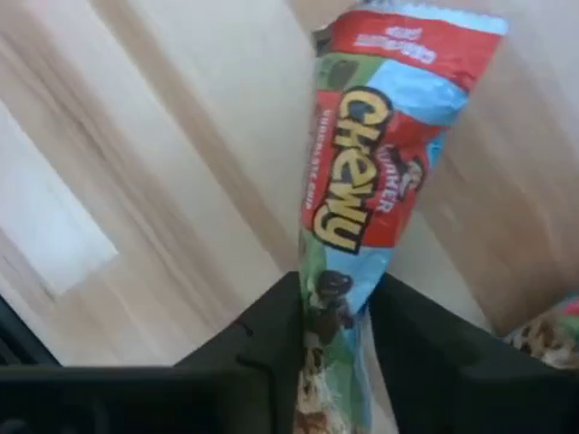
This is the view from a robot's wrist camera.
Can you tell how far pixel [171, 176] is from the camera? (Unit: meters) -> Relative to the camera, pixel [171, 176] sits at a depth of 0.114 meters.
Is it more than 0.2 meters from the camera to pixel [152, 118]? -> no
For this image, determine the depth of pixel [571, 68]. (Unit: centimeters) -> The distance between the lens and pixel [571, 68] is 8.8 centimeters.
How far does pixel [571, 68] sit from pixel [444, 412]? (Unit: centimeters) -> A string stretched from pixel [444, 412] to pixel [571, 68] would measure 8.1 centimeters.
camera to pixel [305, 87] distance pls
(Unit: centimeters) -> The distance from the camera to pixel [305, 87] is 10.0 centimeters.
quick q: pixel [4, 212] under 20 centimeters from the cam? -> yes
